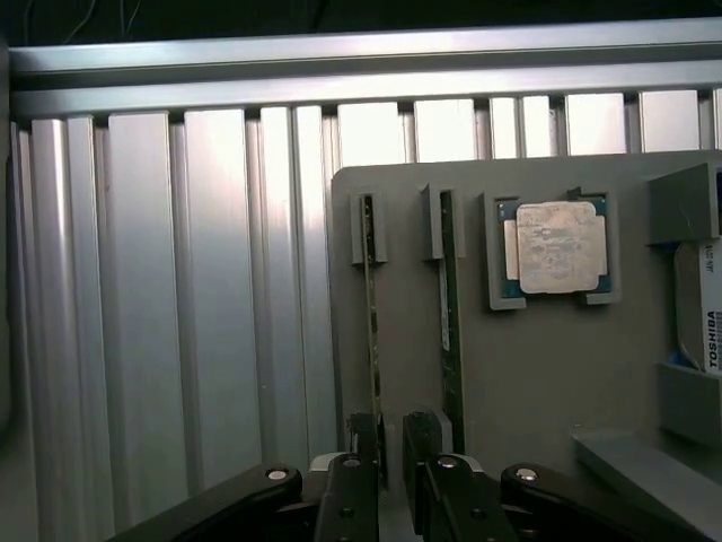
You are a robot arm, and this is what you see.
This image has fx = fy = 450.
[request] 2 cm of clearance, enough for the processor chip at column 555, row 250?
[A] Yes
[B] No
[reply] [B]
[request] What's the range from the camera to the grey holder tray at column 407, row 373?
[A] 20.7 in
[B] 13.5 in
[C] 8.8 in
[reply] [C]
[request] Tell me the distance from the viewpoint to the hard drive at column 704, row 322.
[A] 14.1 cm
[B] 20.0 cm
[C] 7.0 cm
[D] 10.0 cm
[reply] [B]
